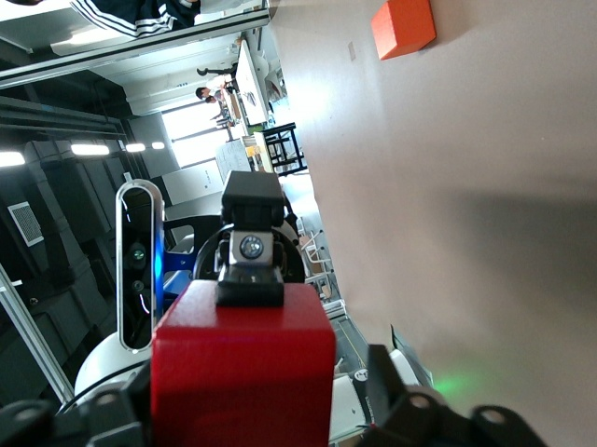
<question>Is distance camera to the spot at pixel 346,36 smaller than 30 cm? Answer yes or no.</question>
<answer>No.</answer>
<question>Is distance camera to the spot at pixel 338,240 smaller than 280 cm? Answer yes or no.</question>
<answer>Yes.</answer>
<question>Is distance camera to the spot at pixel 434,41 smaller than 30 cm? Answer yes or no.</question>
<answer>No.</answer>
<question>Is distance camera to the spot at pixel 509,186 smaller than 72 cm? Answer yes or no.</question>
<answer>Yes.</answer>
